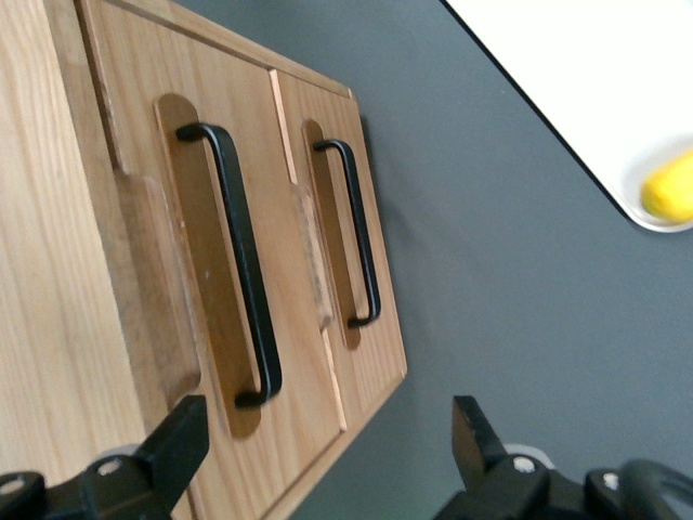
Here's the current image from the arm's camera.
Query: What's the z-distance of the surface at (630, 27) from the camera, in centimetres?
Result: 36.0 cm or so.
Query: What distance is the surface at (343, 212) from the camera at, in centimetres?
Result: 38.9 cm from the camera.
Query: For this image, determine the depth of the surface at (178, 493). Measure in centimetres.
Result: It's about 11.8 cm away.
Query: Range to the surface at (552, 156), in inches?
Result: It's 15.8 in away.
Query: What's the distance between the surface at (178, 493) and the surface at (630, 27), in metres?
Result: It comes to 0.465 m.
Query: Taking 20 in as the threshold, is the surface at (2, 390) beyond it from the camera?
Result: No
